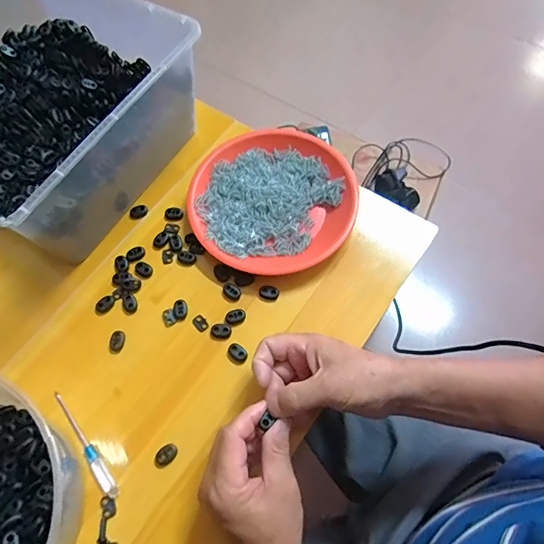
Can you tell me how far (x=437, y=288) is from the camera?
113.9cm

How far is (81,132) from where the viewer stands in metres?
0.560

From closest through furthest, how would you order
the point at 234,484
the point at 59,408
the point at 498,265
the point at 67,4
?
the point at 234,484
the point at 59,408
the point at 67,4
the point at 498,265

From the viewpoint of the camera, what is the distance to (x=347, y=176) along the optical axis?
51.3 centimetres

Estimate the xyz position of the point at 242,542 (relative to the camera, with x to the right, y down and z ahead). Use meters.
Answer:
(-0.023, 0.208, 0.337)

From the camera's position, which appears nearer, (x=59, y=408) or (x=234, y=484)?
(x=234, y=484)

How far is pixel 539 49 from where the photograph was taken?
4.383 ft

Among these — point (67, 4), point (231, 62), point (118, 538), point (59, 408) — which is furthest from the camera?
point (231, 62)

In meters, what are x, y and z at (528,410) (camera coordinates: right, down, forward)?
(0.207, 0.112, 0.358)

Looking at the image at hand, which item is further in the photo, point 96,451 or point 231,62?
point 231,62

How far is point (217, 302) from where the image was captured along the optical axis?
482 millimetres

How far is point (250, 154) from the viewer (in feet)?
1.774

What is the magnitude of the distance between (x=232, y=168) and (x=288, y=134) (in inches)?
3.20

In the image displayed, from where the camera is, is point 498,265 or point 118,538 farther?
point 498,265

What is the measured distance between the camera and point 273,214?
0.510 meters

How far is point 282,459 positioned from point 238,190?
0.303 metres

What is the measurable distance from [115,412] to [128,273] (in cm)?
15.2

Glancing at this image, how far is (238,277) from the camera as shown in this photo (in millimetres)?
492

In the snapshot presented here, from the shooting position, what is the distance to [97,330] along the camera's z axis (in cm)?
47.5

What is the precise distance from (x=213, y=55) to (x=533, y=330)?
183.5cm

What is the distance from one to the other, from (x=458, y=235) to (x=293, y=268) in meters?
0.778

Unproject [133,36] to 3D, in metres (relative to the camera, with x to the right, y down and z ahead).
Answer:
(-0.172, -0.292, 0.533)

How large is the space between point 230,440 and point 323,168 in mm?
331
